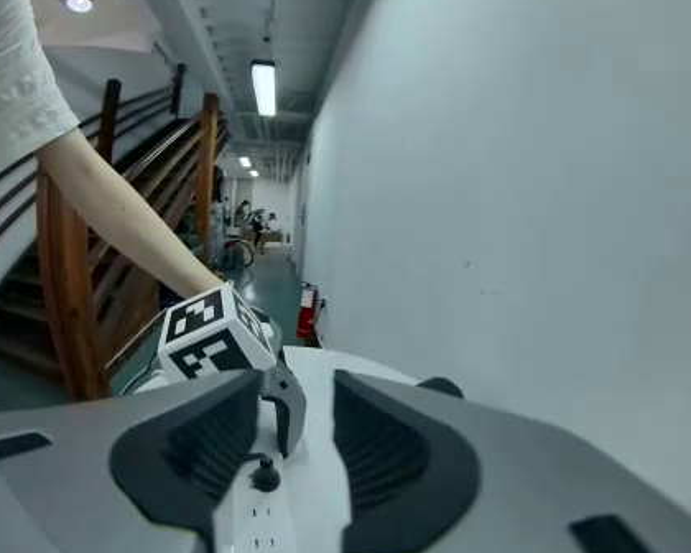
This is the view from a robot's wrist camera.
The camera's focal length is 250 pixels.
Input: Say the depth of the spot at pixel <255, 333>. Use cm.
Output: That's 18.2 centimetres.
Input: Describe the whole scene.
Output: The view looks down a long hallway with a plain white wall on the right and a wooden staircase on the left. In front, gripper fingers point over a white surface, where someone's arm reaches in beside a cube with black-and-white markers. A red fire extinguisher stands by the wall, and a bicycle is visible further back under the ceiling lights.
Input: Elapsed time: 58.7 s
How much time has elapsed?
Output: The elapsed time is 58.7 seconds.
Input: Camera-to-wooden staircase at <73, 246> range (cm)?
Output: Roughly 58.3 centimetres from the viewpoint.
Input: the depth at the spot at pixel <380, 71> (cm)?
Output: It's 83.5 centimetres away.
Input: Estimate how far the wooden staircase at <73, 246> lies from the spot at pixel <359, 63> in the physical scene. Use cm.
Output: About 159.2 centimetres apart.
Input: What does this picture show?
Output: A close-up view past dark gripper fingers shows an arm reaching in with a device bearing a black-and-white marker cube, over a white surface in a hallway.
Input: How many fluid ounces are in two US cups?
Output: 16 fluid ounces
